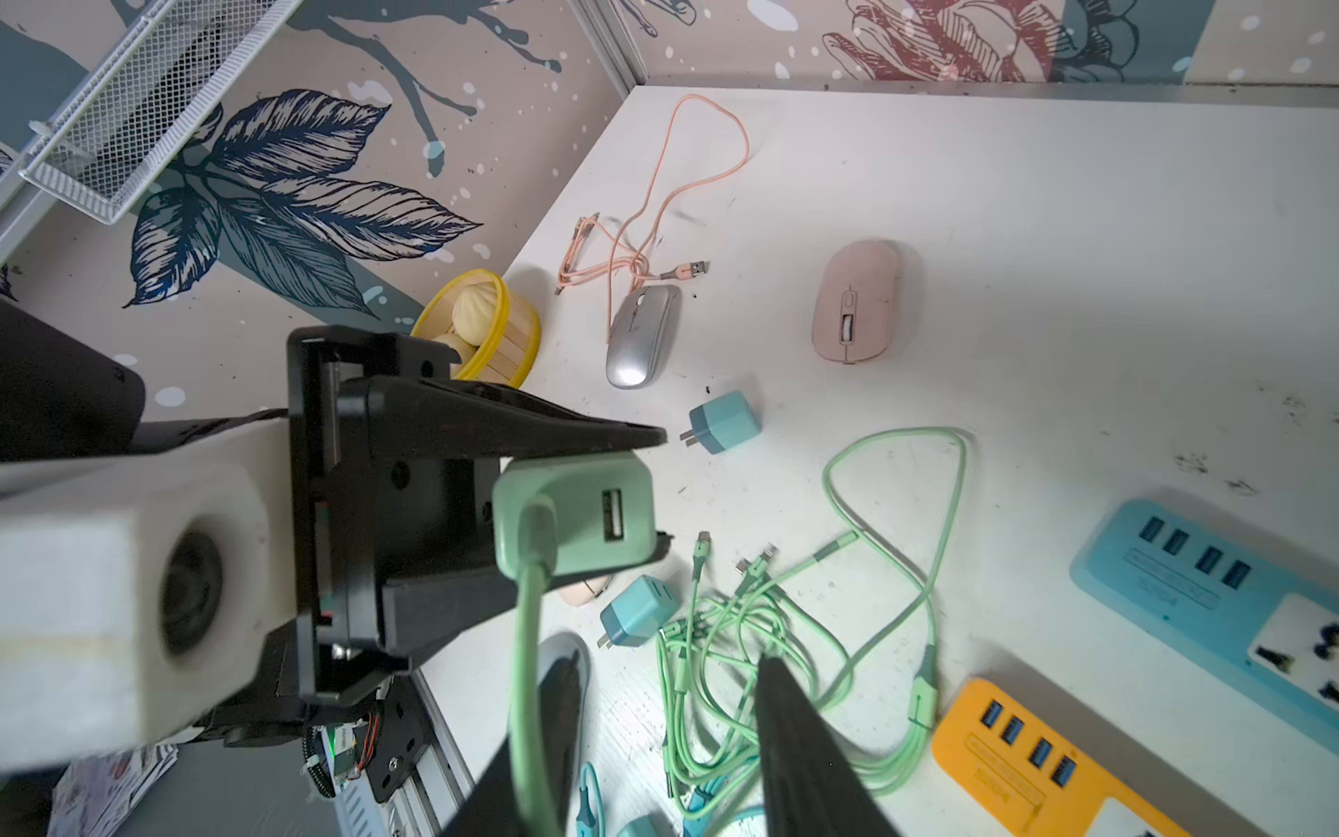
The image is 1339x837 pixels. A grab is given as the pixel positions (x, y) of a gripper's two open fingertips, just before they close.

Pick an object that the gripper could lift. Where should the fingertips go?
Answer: [[723, 391], [738, 472]]

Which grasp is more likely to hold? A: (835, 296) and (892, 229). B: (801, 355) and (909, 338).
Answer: B

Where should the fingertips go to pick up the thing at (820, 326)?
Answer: [[811, 308], [910, 305]]

